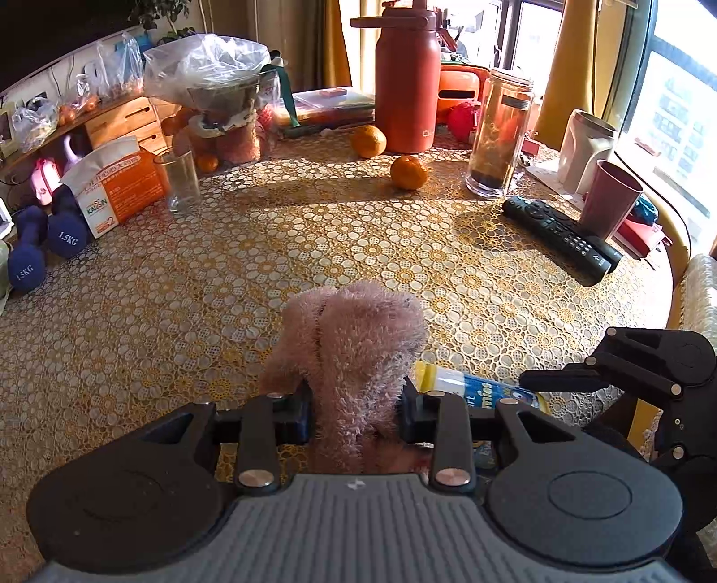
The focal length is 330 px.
Estimate depth: the fluffy pink cloth seen at [359, 340]. A rough figure will do. Answer: Approximately 5 inches
Checking: how far is the maroon cup seen at [609, 197] from the orange tissue box seen at [120, 184]? A rough figure will do. Answer: Approximately 25 inches
Depth to the orange tissue box seen at [120, 184], please. A rough figure will do. Answer: Approximately 14 inches
How much farther from the viewer is the tall red flask seen at [408, 84] than the black remote seen at [560, 237]? A rough figure will do. Answer: Approximately 3 inches
Is it the spot at pixel [517, 126] or the spot at pixel [274, 471] that's farther from the camera? Answer: The spot at pixel [517, 126]
If you measured straight from the black remote seen at [560, 237] to the empty tumbler seen at [179, 180] with a ruler, what would you get? A rough figure will do. Answer: Approximately 19 inches
How far off is the empty tumbler seen at [179, 180] from whoever took this picture? A rough figure will do. Answer: Approximately 14 inches
